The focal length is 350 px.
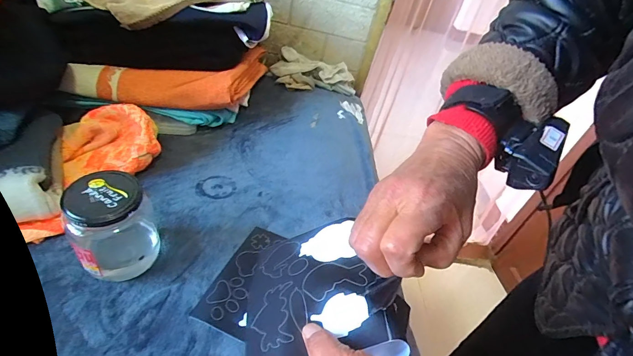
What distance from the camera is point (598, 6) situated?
26.3 cm

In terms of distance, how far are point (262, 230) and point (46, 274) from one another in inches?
9.98

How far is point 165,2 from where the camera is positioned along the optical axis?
618 millimetres

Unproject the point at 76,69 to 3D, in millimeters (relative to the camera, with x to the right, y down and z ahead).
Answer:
(-434, -196, 626)

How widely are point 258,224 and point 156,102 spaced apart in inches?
12.25

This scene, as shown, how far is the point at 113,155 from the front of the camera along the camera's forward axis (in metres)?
0.515

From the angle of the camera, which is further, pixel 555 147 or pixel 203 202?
pixel 203 202

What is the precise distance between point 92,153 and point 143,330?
0.294 meters

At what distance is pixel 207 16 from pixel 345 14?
0.388 m

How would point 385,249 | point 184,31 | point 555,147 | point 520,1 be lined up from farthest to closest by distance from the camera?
1. point 184,31
2. point 520,1
3. point 555,147
4. point 385,249

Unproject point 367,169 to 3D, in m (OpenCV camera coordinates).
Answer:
(0.093, -0.016, 0.635)

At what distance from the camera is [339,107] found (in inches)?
32.58

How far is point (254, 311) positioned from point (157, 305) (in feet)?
0.493

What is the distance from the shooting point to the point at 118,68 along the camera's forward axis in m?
0.632

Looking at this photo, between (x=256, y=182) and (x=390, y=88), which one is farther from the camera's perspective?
(x=390, y=88)

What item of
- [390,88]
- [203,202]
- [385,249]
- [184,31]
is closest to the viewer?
[385,249]

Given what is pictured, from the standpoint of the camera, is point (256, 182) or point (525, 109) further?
point (256, 182)

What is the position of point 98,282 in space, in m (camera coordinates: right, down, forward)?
(-0.250, 0.120, 0.397)

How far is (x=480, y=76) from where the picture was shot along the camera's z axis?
28.5cm

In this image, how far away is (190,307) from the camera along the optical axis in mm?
393

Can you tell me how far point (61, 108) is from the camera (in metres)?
0.634

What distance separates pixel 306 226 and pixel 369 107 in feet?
2.456

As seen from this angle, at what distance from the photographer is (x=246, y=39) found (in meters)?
0.635
